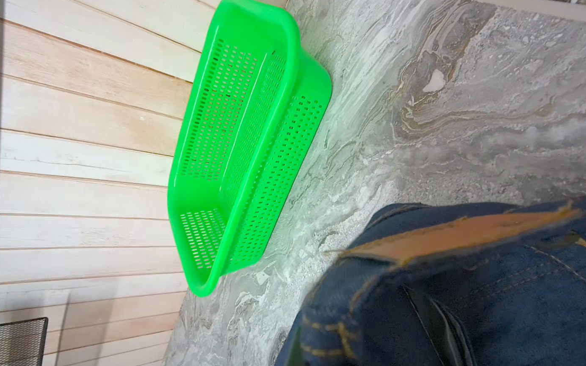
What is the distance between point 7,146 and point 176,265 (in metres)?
0.38

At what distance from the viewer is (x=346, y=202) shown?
0.33 meters

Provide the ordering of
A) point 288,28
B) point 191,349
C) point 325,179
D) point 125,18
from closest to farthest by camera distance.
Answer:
point 288,28 → point 325,179 → point 125,18 → point 191,349

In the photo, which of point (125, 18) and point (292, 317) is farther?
point (125, 18)

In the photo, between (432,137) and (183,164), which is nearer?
(432,137)

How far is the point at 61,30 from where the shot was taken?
403mm

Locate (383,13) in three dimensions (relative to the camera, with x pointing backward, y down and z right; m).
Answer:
(-0.312, -0.181, 0.104)

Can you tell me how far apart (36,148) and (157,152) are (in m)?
0.16

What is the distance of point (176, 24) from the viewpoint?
0.46m

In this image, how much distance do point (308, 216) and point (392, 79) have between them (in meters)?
0.19

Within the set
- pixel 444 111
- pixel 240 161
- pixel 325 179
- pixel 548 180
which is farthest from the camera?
pixel 240 161

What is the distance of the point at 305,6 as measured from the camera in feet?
1.41

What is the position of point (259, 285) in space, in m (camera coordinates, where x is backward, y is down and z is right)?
(-0.468, 0.155, -0.052)

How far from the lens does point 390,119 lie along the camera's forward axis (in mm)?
294

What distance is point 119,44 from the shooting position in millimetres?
439

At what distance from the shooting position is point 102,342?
2.374 feet

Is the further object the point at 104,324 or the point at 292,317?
the point at 104,324

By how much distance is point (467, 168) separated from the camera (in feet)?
0.75

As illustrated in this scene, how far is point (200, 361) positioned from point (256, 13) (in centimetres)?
62.5

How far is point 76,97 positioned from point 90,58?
0.06m

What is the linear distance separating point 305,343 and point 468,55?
0.864ft

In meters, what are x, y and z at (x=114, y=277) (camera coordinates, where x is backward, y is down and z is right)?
(-0.646, 0.190, -0.378)

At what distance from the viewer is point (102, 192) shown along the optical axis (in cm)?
54.1
